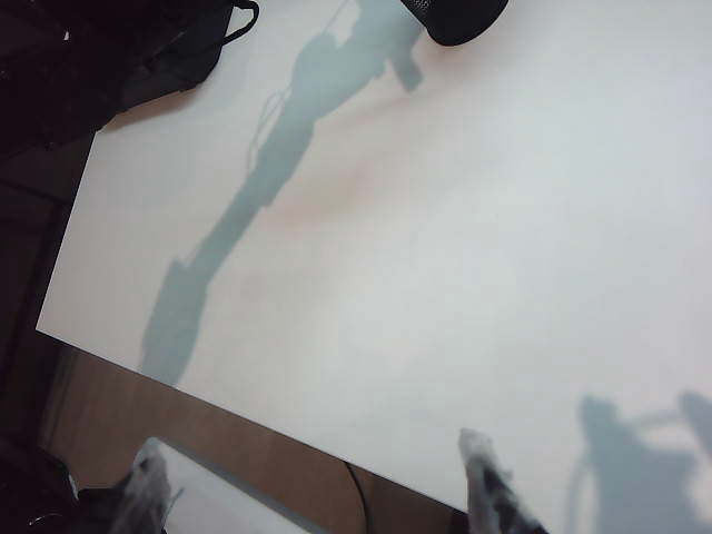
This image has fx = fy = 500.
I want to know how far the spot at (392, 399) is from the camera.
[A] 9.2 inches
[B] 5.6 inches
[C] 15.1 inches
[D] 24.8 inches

[C] 15.1 inches

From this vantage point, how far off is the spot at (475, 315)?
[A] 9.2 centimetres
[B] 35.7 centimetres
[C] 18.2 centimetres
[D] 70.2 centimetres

[B] 35.7 centimetres

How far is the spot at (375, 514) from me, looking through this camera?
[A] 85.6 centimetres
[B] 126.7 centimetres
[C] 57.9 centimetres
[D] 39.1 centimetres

[B] 126.7 centimetres

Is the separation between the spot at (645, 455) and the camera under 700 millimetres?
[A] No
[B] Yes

[B] Yes

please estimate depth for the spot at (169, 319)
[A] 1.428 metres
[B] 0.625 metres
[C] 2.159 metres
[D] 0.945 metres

[B] 0.625 metres

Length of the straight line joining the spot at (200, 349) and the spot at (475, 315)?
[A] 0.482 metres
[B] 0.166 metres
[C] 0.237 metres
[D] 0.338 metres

[D] 0.338 metres

